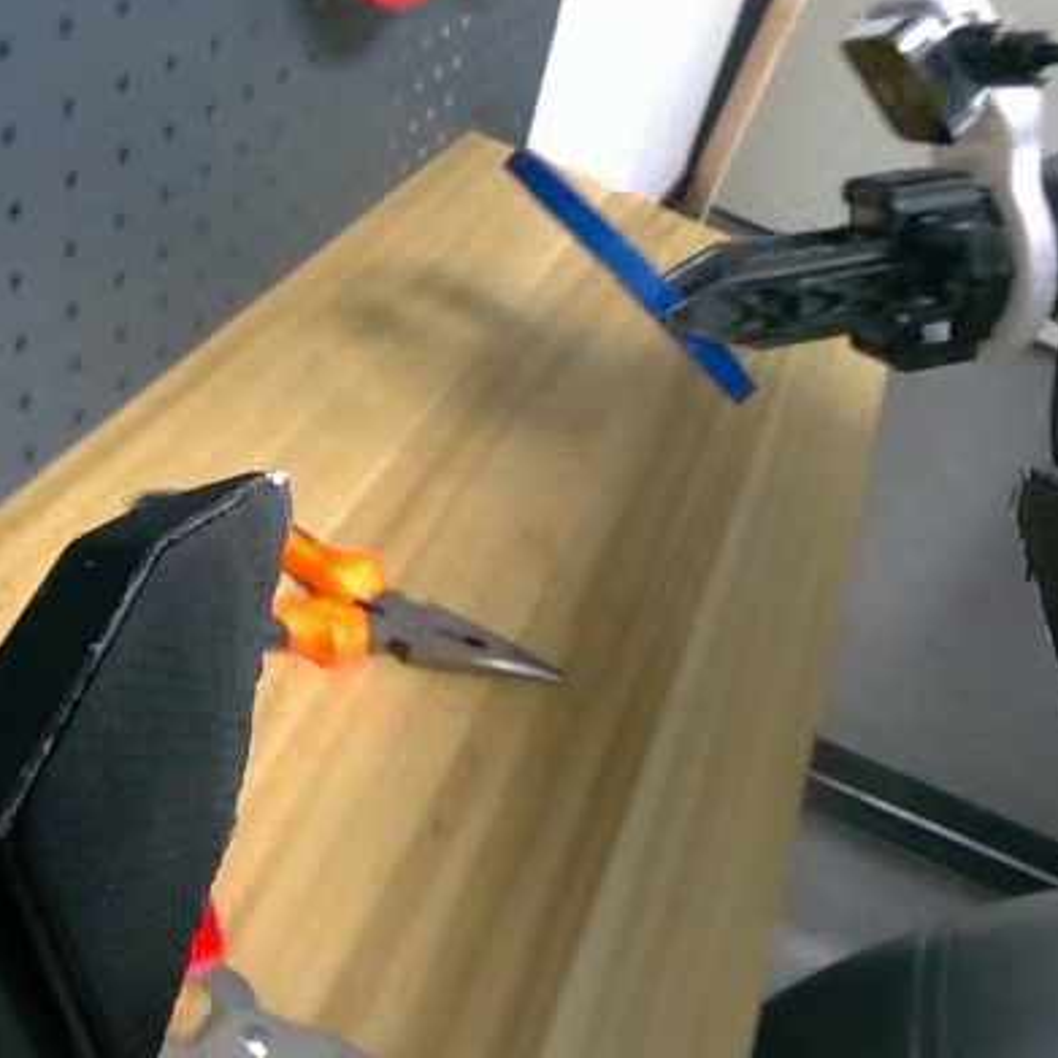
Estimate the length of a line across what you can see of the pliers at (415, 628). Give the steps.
Actual span ≈ 9.0 cm
Opposite edges: (305, 593), (560, 674)
Span in the image = sqrt((560 - 305)^2 + (674 - 593)^2) = 268 px
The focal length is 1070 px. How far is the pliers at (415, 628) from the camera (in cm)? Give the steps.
Depth = focal length * actual span / span in the image = 1070 * 9.0 / 268 = 35.9 cm
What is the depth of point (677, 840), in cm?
33.3
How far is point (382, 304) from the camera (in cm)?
50.3
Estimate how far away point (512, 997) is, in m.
0.285
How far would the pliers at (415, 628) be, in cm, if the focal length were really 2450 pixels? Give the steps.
Depth = focal length * actual span / span in the image = 2450 * 9.0 / 268 = 82.3 cm
